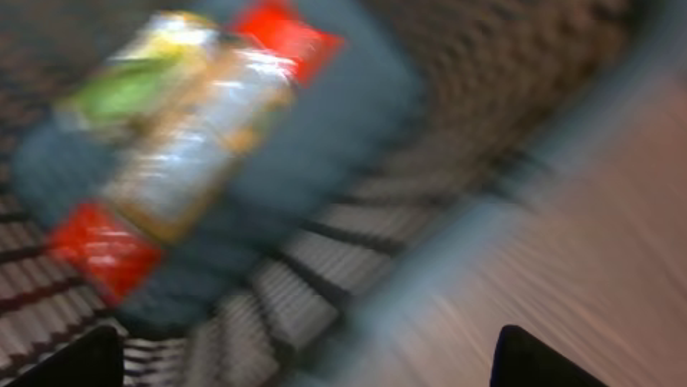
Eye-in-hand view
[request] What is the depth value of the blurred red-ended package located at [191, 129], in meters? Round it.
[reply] Roughly 0.38 m
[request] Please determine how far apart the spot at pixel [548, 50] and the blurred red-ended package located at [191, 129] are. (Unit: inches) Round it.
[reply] Roughly 11 in
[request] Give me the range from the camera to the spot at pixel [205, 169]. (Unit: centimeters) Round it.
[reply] Roughly 39 cm
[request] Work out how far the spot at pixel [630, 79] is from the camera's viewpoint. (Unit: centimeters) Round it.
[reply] Roughly 22 cm
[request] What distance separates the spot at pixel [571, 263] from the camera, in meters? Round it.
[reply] Roughly 0.51 m
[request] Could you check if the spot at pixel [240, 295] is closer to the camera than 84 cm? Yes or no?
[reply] Yes
